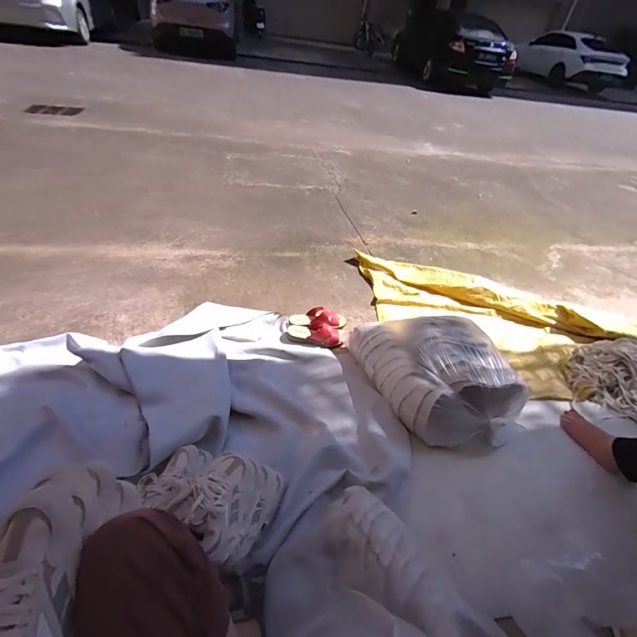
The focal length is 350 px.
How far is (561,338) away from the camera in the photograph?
1.519 m

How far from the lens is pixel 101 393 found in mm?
1028

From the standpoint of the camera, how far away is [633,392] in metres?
1.239

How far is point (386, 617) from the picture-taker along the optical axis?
20.56 inches

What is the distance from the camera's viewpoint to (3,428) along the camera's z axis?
960 mm

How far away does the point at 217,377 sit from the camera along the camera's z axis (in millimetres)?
1131

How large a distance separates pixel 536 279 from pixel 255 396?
1710mm

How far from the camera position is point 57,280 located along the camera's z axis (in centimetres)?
153.6

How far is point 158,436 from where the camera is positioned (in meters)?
0.909

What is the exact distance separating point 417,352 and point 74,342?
1.141 metres

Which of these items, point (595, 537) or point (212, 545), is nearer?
point (212, 545)

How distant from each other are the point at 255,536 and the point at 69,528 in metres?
0.461

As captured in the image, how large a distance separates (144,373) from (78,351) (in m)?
0.259

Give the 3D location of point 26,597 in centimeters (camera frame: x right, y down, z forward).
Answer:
(-28.3, 27.1, 34.1)

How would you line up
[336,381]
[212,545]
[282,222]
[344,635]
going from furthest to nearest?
[282,222] > [336,381] > [212,545] > [344,635]

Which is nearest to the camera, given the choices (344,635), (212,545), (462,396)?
(344,635)

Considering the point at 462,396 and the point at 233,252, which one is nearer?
the point at 462,396

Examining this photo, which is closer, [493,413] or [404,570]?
[404,570]

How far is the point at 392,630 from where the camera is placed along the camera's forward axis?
50.0 cm

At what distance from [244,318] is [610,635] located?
1277mm

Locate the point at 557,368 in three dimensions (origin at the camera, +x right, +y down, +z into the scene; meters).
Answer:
(0.916, 0.191, 1.346)

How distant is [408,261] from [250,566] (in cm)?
161.4

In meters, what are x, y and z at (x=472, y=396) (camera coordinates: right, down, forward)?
(0.443, 0.223, 1.008)
